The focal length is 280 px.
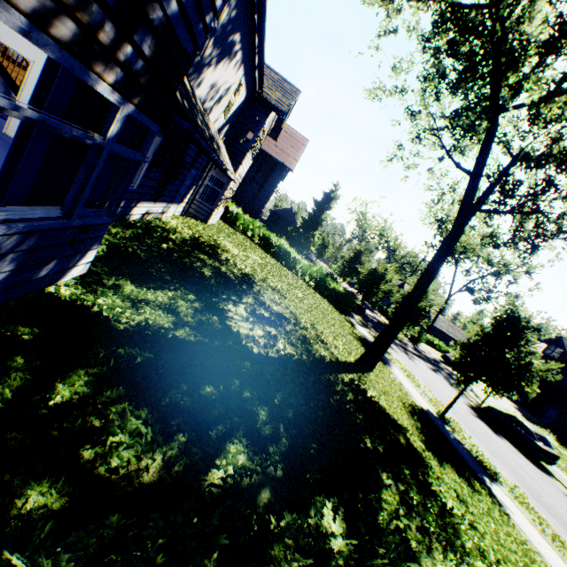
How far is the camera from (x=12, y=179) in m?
3.83

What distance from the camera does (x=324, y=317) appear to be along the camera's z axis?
54.4 ft

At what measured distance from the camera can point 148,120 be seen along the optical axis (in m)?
3.73

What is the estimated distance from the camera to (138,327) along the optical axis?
4328mm

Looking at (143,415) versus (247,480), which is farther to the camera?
(247,480)

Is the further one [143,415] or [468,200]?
[468,200]

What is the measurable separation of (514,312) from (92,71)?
687 inches

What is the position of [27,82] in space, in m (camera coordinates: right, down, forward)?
(-7.43, -5.83, 8.24)

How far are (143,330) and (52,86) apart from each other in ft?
11.1

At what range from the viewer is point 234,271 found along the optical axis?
10.8 meters

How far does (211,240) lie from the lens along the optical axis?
12.6 metres

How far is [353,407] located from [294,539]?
4811 mm

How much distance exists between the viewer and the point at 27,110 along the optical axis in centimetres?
210

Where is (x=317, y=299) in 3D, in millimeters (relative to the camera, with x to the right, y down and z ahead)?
(2613, 1188, 21719)

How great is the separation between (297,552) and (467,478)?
32.7 ft

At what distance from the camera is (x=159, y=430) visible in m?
3.03

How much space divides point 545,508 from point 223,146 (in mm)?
20778

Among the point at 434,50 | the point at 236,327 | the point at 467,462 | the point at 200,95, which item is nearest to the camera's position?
the point at 236,327

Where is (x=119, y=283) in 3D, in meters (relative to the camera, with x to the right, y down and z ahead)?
(-2.84, -0.01, 4.90)

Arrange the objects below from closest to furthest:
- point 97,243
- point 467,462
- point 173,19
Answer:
point 173,19 < point 97,243 < point 467,462

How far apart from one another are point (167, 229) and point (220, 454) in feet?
27.6

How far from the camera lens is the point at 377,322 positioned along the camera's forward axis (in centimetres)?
3572

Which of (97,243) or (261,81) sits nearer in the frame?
(97,243)
